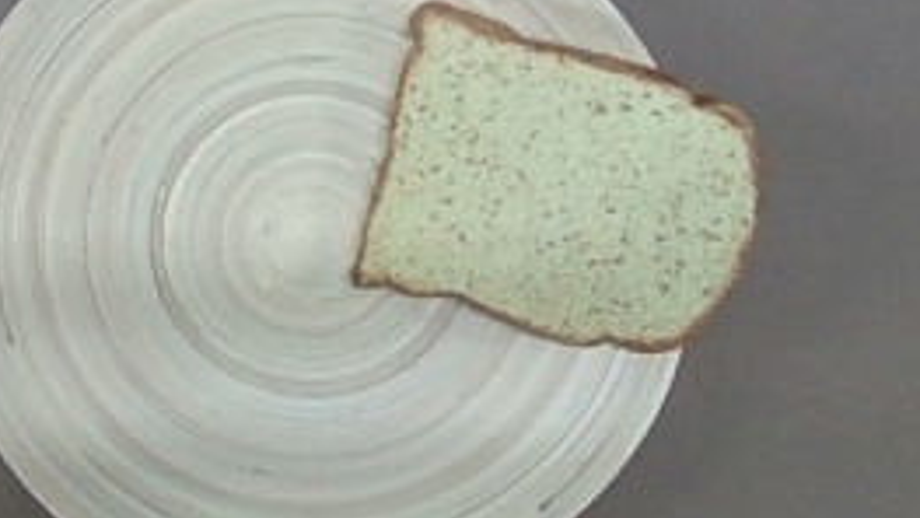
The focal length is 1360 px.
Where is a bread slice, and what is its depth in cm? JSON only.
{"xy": [561, 190], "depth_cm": 51.6}
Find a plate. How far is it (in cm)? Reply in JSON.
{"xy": [267, 435], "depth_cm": 56.5}
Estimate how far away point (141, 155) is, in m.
0.552
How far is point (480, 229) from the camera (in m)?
0.528
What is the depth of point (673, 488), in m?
0.581
